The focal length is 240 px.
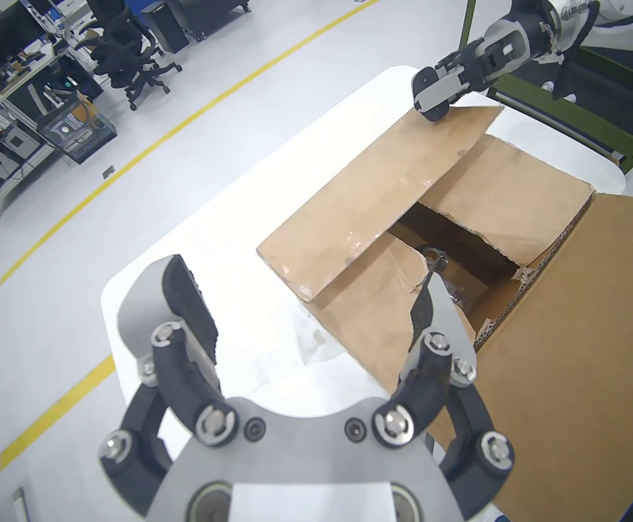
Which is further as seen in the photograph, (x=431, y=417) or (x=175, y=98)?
(x=175, y=98)

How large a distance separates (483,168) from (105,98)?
408.9cm

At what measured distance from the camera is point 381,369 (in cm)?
20.7

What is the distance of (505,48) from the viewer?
21.3 centimetres

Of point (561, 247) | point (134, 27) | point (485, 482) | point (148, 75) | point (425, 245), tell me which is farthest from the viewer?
point (148, 75)

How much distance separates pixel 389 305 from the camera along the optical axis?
0.740 ft

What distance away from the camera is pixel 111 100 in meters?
2.594

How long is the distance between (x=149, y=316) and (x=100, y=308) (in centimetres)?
176.4

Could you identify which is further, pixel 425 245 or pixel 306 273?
pixel 425 245

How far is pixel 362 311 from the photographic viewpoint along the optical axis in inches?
9.00

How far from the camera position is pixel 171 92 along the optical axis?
7.401 feet

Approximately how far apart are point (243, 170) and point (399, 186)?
4.820ft

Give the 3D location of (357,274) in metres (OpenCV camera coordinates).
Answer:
(0.051, 0.011, 0.247)

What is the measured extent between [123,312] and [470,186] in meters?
0.339

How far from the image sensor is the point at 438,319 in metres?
0.094

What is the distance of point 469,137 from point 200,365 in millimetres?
336

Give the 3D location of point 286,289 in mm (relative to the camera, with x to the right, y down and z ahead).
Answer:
(-41, 47, 442)

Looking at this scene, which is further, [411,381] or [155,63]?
[155,63]

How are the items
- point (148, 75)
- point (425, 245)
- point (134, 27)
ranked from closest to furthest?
point (425, 245) < point (134, 27) < point (148, 75)

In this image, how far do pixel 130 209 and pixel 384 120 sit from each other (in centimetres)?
183.3

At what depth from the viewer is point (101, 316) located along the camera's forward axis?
133.0cm

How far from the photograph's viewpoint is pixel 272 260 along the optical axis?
0.920ft

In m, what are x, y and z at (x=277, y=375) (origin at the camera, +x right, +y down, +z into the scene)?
(-0.051, 0.183, 0.384)
